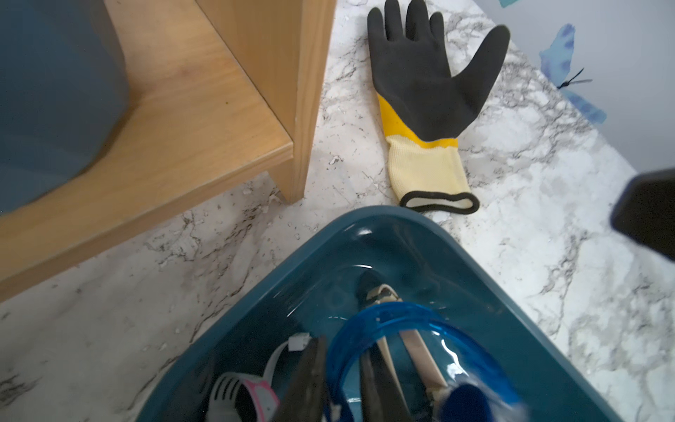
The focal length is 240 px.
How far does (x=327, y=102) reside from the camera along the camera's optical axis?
0.22m

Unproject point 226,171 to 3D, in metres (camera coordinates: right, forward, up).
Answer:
(-0.048, 0.101, 0.017)

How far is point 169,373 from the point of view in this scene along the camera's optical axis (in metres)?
0.08

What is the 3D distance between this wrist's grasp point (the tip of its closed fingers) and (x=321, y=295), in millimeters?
65

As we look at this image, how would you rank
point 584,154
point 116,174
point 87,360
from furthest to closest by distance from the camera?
point 584,154, point 87,360, point 116,174

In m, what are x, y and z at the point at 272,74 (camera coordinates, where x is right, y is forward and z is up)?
(-0.027, 0.094, 0.052)

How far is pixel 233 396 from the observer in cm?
12.3

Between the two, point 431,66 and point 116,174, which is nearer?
point 116,174

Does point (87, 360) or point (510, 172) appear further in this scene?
point (510, 172)

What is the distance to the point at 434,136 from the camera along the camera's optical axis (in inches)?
8.54

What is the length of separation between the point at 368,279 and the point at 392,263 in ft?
0.07

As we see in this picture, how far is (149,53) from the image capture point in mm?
110

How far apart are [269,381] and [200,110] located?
13.6cm

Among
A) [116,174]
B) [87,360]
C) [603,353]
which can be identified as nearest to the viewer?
[116,174]

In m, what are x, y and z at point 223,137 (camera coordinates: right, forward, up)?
(-0.052, 0.105, 0.032)

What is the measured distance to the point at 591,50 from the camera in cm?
31.1

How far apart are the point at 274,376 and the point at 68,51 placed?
0.15 meters

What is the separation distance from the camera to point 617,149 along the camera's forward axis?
331 mm

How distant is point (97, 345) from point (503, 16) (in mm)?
574

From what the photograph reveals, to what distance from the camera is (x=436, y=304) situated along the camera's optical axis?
0.533ft

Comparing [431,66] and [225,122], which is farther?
[431,66]

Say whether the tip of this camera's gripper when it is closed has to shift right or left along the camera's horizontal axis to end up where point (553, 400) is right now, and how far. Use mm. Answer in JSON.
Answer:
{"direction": "right", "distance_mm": 119}

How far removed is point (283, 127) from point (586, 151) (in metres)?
0.38

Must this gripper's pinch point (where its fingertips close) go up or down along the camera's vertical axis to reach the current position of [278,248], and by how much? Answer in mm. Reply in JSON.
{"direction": "up", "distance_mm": 28}

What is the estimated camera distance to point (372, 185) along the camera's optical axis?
0.667ft

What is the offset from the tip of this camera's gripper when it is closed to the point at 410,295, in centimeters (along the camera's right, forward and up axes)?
(5.0, 7.3, -0.3)

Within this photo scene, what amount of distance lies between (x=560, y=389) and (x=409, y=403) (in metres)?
0.08
